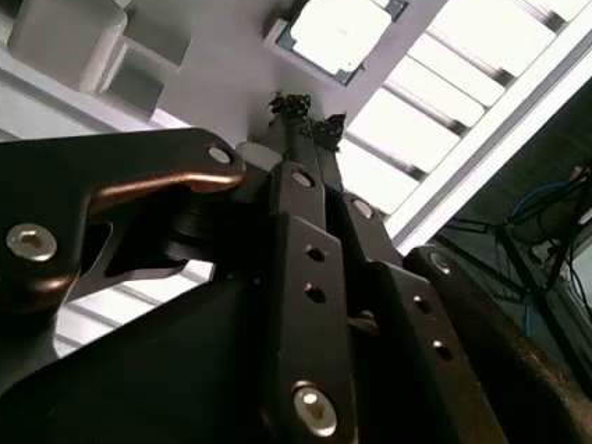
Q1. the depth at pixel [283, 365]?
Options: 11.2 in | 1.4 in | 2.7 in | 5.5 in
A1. 2.7 in

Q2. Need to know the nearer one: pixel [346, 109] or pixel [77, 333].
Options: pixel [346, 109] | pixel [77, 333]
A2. pixel [346, 109]

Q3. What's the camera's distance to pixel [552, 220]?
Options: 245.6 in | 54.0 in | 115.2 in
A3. 54.0 in

